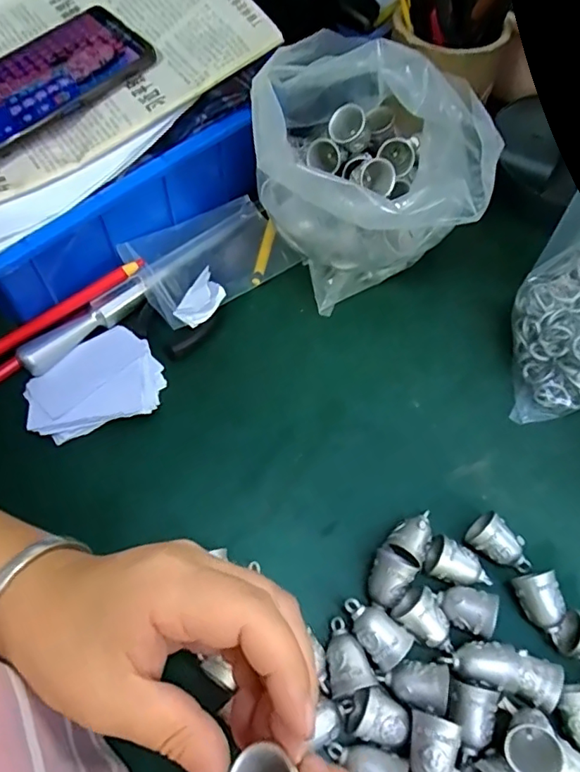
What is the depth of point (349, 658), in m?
0.268
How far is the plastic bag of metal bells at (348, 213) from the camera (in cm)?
36.3
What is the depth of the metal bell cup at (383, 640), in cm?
28.5
